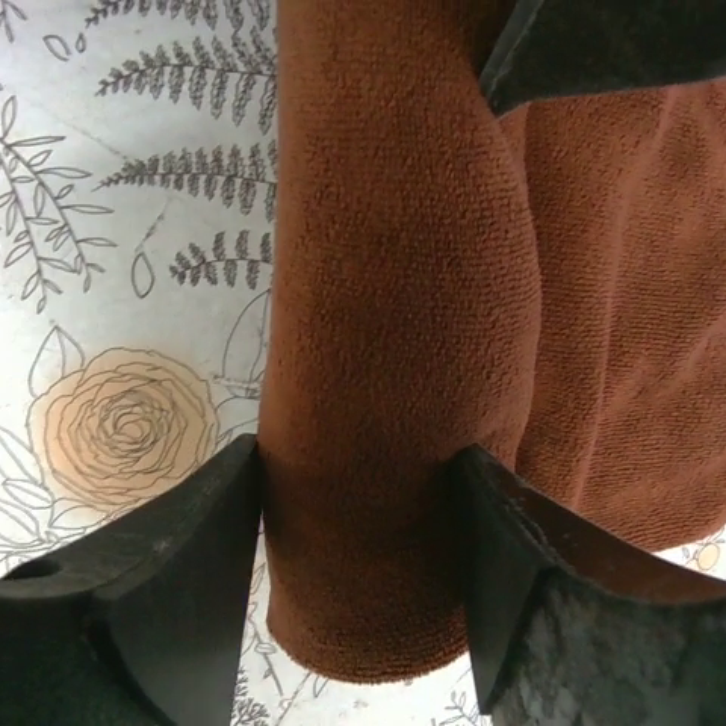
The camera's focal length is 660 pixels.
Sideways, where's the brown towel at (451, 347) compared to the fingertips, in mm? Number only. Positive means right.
17
